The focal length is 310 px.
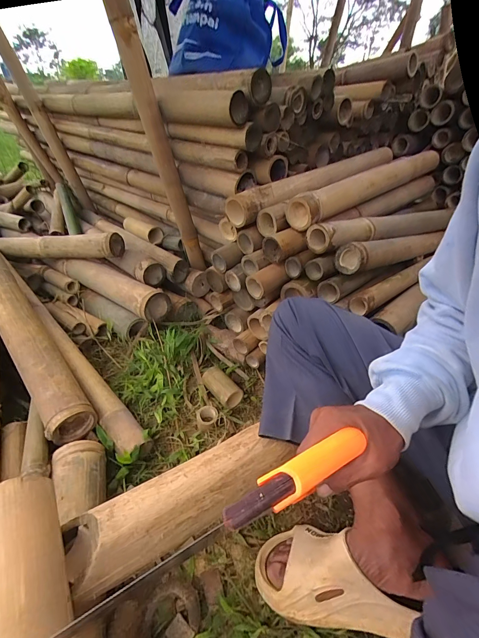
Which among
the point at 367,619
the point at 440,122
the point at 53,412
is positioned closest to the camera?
the point at 367,619

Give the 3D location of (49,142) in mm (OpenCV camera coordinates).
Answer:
(-838, -781, 1370)

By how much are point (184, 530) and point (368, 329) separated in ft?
1.324

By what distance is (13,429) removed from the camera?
0.589 meters

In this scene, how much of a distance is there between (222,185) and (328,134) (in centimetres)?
37.0

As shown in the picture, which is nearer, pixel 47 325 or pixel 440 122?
pixel 47 325

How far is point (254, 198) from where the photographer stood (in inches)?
25.80

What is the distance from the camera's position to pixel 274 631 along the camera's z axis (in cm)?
40.7

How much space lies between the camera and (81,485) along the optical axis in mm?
496

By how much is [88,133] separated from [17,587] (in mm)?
1342

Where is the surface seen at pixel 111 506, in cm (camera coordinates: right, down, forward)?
(-16.3, 24.0, 39.6)

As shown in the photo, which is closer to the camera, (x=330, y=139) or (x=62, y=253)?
(x=330, y=139)

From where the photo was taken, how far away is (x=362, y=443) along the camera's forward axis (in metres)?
0.293

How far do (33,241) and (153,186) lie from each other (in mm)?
446

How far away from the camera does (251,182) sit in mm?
812

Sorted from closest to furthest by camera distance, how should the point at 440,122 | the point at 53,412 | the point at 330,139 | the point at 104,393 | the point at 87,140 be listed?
the point at 53,412
the point at 104,393
the point at 330,139
the point at 440,122
the point at 87,140

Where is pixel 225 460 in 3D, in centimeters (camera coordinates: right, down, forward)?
(-2.1, 20.9, 46.0)

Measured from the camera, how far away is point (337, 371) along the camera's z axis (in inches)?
18.62

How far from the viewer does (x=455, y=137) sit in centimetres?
100.6

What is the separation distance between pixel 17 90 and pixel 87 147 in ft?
1.547

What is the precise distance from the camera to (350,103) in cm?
85.4

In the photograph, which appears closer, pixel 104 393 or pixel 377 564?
pixel 377 564

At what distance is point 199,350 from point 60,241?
2.034 ft
